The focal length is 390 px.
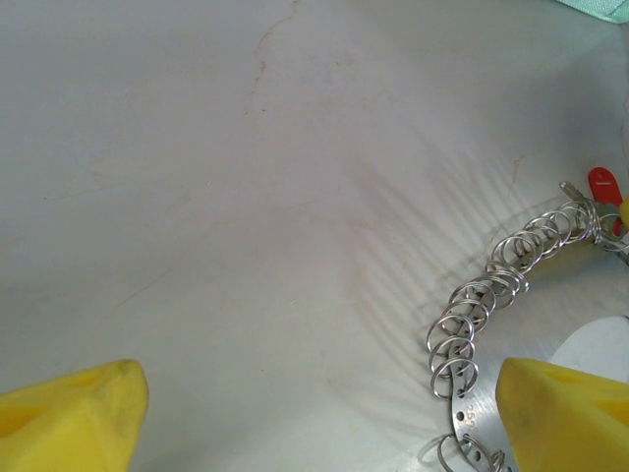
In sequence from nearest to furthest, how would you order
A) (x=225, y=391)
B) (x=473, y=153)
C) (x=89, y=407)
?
(x=89, y=407) → (x=225, y=391) → (x=473, y=153)

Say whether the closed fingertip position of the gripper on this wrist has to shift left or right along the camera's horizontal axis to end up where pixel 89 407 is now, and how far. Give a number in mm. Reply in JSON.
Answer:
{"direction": "left", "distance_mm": 45}

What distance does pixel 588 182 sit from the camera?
257 millimetres

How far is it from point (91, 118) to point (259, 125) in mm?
72

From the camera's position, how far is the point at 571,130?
0.878 feet

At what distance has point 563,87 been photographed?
0.28 m

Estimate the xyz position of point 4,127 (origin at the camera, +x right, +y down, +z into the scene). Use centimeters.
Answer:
(-12.1, -4.2, 14.9)

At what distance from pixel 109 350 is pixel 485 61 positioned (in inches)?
10.79

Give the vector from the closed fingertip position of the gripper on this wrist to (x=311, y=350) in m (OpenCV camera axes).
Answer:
(-0.003, 0.014, 0.070)

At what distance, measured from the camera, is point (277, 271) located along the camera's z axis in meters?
0.17

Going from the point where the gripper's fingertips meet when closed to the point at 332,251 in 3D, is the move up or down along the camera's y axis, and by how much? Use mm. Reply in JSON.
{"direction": "up", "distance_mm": 28}

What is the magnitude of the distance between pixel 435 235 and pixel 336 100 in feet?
0.29

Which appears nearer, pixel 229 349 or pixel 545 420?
pixel 545 420

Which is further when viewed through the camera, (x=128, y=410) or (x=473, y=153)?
(x=473, y=153)

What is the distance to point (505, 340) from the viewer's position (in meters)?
0.20

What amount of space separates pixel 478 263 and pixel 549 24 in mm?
222

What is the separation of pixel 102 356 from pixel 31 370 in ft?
0.07

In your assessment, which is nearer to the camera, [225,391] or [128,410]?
[128,410]

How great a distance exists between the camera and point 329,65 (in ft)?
0.70

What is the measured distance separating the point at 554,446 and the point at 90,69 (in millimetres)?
206

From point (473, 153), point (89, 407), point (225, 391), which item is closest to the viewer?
point (89, 407)

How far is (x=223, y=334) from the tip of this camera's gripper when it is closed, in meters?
0.07

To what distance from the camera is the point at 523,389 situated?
0.272 feet

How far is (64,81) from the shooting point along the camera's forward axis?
0.532 ft

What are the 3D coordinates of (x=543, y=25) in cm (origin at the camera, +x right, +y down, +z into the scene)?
(17.6, -16.2, 29.4)

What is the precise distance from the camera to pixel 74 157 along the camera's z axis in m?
0.15

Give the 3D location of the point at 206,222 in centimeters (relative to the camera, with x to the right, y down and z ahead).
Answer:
(-4.6, -0.5, 16.5)
